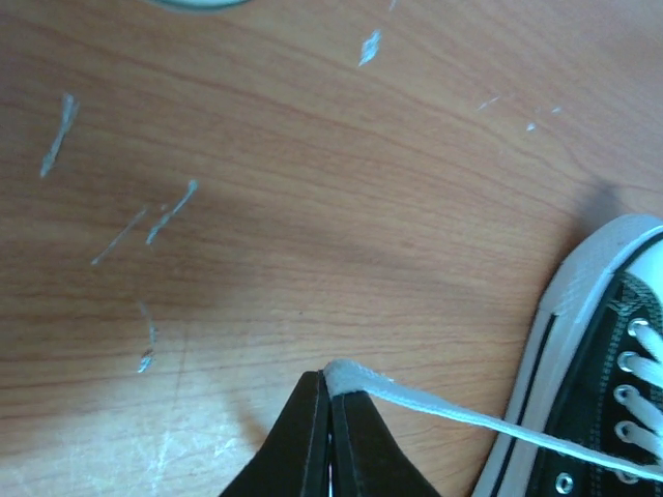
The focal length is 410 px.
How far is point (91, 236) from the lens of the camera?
98 millimetres

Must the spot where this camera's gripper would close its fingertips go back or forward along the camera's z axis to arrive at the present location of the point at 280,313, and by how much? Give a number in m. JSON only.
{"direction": "forward", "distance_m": 0.034}

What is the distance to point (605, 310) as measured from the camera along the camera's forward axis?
7.67 inches

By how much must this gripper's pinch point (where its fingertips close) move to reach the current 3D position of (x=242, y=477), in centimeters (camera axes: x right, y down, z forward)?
(-1.2, -0.4, -4.1)

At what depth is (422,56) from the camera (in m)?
0.150

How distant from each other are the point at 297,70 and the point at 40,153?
0.238ft

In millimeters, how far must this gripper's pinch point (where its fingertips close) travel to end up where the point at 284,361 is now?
40

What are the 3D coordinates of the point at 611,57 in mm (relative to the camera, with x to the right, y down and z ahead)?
(162, -110, 229)

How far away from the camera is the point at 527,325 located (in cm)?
21.2

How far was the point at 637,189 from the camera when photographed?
0.269 meters

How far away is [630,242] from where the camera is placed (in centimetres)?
20.6

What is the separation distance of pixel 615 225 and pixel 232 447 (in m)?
0.224

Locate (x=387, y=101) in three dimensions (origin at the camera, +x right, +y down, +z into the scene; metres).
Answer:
(0.021, -0.053, 0.144)

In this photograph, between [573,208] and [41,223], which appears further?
[573,208]

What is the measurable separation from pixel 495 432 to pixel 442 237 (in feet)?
0.367

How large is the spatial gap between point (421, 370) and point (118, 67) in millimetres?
149

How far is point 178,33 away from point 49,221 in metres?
0.057

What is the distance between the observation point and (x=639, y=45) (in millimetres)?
246

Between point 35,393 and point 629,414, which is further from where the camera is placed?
point 629,414

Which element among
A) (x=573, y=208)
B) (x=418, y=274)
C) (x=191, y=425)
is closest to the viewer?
(x=191, y=425)

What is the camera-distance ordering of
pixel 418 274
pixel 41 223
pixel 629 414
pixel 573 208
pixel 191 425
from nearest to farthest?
pixel 41 223
pixel 191 425
pixel 418 274
pixel 629 414
pixel 573 208

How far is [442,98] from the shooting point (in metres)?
0.159

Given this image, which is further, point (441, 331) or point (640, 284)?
point (640, 284)

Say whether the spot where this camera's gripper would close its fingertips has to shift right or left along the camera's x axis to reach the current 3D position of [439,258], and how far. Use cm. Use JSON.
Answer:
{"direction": "right", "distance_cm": 4.6}

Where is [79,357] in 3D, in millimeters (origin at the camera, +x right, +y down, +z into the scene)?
(-62, 27, 99)

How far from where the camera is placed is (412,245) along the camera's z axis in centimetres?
15.9

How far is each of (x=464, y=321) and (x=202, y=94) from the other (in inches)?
5.55
